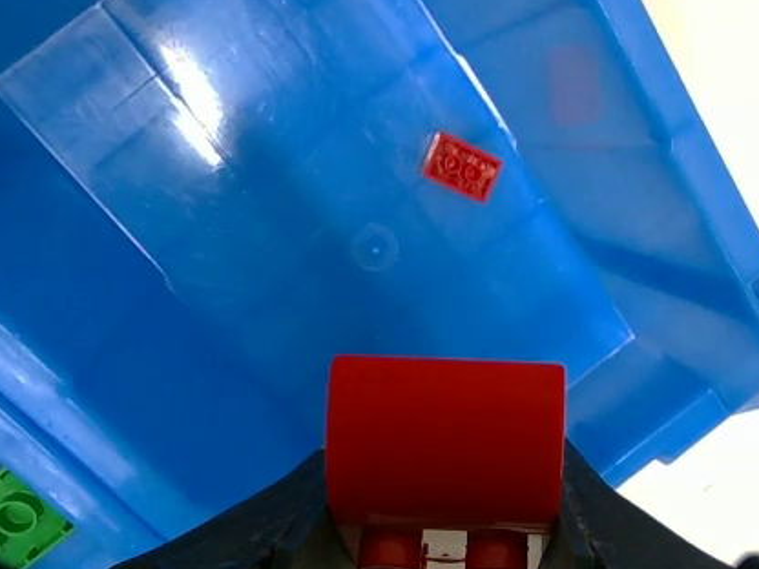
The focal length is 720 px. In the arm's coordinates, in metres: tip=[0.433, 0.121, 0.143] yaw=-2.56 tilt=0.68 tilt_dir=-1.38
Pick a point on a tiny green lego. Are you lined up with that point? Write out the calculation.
Tiny green lego: pixel (0, 522)
Where the gripper would land, going straight down: (452, 440)
Offset right in the picture ≈ -0.126 m
Offset up in the picture ≈ -0.061 m
Picture right, in the arm's axes = (cos(yaw), sin(yaw)) = (cos(-2.56), sin(-2.56)) = (-0.836, -0.549)
Picture up, in the arm's axes = (-sin(yaw), cos(yaw)) = (0.549, -0.836)
Move = offset right · picture right + offset up · picture up = -0.126 · (-0.836, -0.549) + (-0.061) · (0.549, -0.836) = (0.072, 0.120) m
Target = tip + move = (0.433, 0.121) + (0.072, 0.120) = (0.505, 0.241) m
Length of the move = √(0.072² + 0.120²) = 0.140 m
Lined up (within 0.02 m)? 0.140 ≥ 0.02, so no
